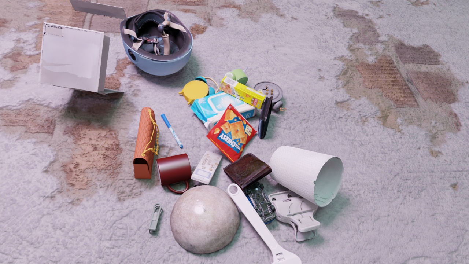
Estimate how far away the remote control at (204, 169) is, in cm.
94.4
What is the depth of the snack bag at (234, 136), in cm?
100.9
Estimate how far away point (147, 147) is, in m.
0.910
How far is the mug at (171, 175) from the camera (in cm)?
91.6
